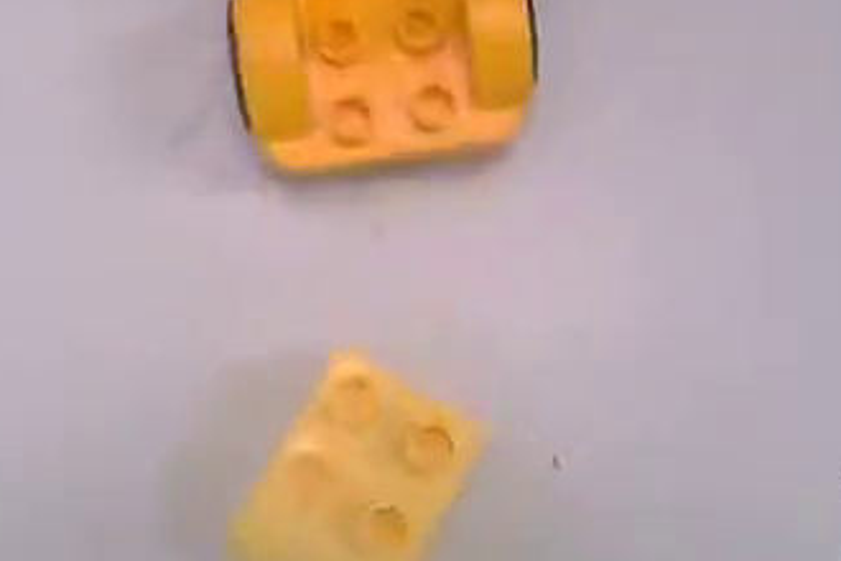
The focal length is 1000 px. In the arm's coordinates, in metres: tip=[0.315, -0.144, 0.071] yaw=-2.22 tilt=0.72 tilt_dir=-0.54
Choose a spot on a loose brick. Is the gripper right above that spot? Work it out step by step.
Loose brick: at (355, 498)
Going straight down, the gripper lands at: (422, 481)
Offset right in the image ~ -0.012 m
Offset up in the image ~ -0.003 m
Image right, in the arm's axes = (cos(yaw), sin(yaw)) = (cos(-2.22), sin(-2.22)) = (-0.605, -0.797)
Image up, in the arm's axes = (-sin(yaw), cos(yaw)) = (0.797, -0.605)
Move = offset right * image right + offset up * image up = -0.012 * (-0.605, -0.797) + (-0.003) * (0.797, -0.605) = (0.005, 0.011) m
Goal = tip + move = (0.315, -0.144) + (0.005, 0.011) = (0.320, -0.133) m
Length of the move = sqrt(0.005**2 + 0.011**2) = 0.012 m
Lined up (within 0.02 m)? 0.012 < 0.02, so yes
